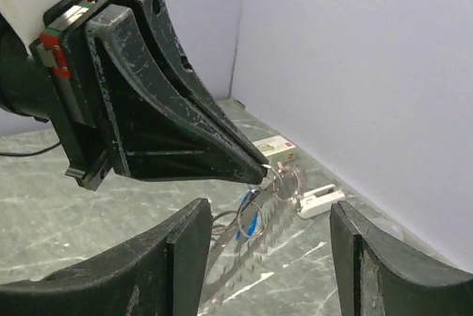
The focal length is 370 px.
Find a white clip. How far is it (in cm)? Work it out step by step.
Position in the image: (317, 202)
Edge pixels: (316, 188), (324, 211)
Span in the image = sqrt((324 - 316)**2 + (211 - 188)**2) = 24 px
Physical span ~ 4.5 cm
Depth = focal length * physical span / span in the image = 370 * 4.5 / 24 = 69.4 cm
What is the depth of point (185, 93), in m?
0.202
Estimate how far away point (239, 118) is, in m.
0.921
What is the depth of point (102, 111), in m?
0.181
